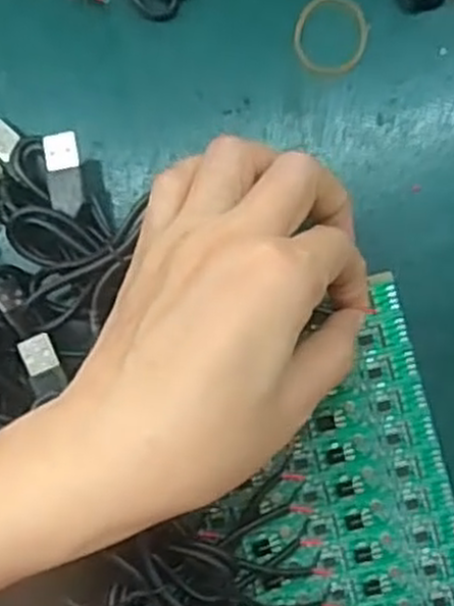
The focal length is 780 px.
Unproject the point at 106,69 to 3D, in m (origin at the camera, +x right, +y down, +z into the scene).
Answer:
(-0.047, -0.091, 0.322)

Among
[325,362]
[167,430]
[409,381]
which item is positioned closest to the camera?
[167,430]

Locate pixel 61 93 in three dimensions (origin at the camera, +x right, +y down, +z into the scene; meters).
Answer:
(-0.064, -0.082, 0.321)

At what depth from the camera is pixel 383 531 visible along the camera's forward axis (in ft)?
0.977

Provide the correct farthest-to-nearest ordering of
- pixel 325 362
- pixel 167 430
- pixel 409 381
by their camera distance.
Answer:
pixel 409 381
pixel 325 362
pixel 167 430

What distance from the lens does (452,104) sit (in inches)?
12.27

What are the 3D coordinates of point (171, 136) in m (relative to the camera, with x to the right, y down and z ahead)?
(-0.021, -0.065, 0.318)

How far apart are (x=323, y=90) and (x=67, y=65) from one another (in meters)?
0.101

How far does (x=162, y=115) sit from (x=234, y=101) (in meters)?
0.029

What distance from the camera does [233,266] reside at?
9.13 inches

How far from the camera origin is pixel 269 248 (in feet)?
0.759

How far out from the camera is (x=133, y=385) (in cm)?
22.5

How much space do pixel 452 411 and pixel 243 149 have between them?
0.439 ft

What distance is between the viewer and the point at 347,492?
0.985 ft

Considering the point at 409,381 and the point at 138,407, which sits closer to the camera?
the point at 138,407

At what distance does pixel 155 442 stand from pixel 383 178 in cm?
15.3

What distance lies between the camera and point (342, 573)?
29.8cm

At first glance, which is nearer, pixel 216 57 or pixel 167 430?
pixel 167 430

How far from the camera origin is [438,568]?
0.295 meters

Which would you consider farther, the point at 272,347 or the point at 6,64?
the point at 6,64

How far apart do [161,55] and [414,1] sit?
10.2 cm

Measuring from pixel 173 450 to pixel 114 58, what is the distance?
0.570 feet

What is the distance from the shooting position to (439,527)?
296 mm
